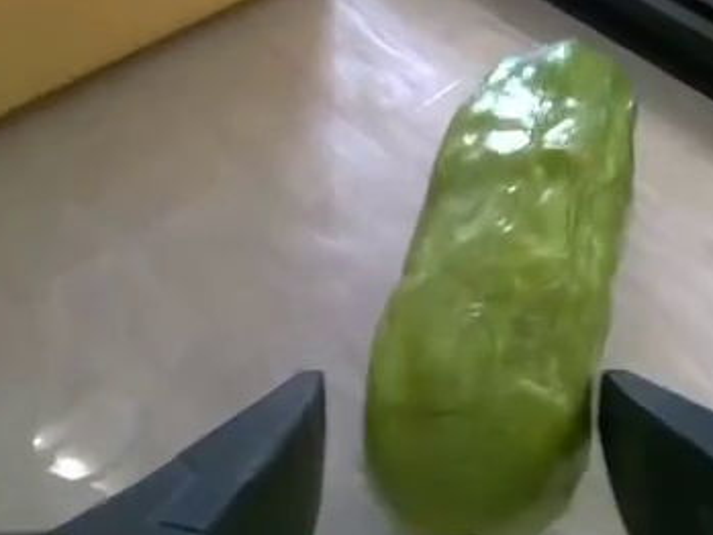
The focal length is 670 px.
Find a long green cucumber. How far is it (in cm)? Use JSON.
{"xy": [507, 256], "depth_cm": 11.5}
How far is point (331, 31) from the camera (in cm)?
21.5
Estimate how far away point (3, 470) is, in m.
0.138
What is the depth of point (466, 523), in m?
0.106
